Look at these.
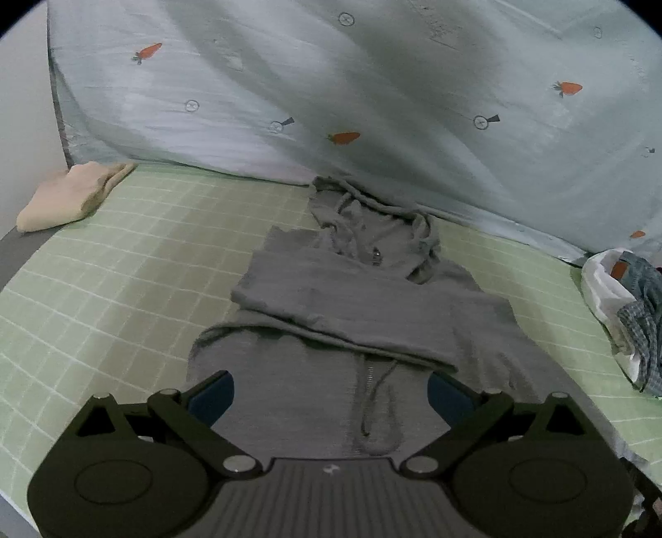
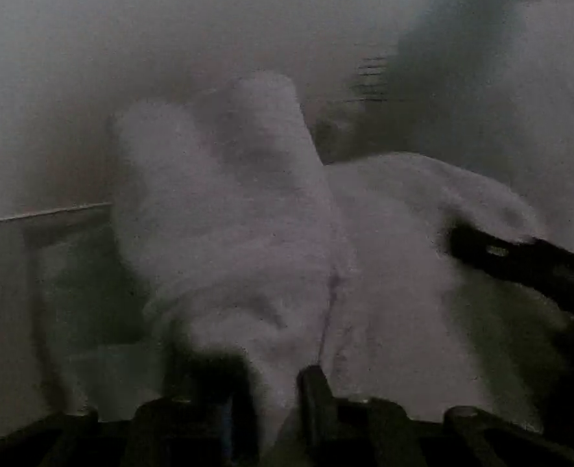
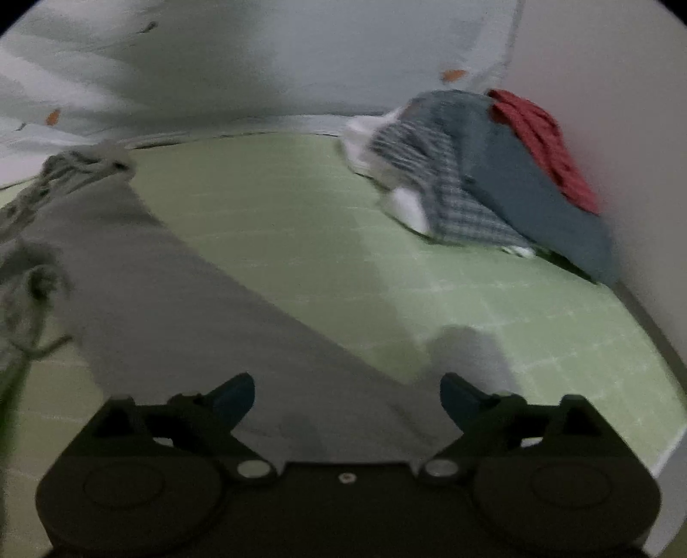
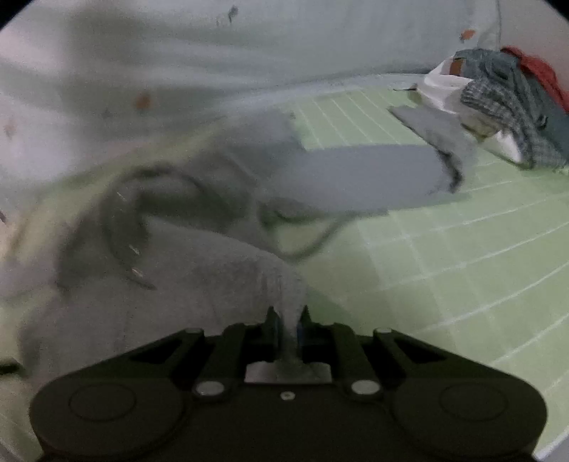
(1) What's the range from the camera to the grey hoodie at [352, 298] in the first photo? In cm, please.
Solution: 35.9cm
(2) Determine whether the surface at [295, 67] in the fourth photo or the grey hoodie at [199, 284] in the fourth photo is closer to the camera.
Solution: The grey hoodie at [199, 284] in the fourth photo
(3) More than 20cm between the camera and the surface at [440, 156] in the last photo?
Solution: Yes
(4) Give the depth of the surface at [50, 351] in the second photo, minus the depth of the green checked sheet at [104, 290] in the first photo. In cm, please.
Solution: -13.1cm
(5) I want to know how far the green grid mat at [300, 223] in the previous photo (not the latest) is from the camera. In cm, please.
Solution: 31.5cm
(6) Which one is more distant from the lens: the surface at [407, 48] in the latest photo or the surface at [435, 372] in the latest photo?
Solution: The surface at [407, 48] in the latest photo
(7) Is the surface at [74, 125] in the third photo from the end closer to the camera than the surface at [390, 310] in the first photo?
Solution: Yes
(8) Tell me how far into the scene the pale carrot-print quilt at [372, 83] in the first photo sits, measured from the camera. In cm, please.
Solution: 42.8cm
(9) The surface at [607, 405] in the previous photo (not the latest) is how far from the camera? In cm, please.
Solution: 19.5cm
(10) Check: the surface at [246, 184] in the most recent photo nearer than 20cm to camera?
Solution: No
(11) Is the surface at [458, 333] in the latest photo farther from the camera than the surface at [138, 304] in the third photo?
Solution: No
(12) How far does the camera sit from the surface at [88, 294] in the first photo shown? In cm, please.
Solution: 31.1cm
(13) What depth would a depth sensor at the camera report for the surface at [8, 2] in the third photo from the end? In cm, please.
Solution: 13.9cm
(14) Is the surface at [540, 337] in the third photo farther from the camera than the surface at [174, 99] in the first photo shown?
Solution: No
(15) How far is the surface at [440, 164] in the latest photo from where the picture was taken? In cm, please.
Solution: 26.9cm
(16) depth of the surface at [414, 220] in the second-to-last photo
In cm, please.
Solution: 31.4cm
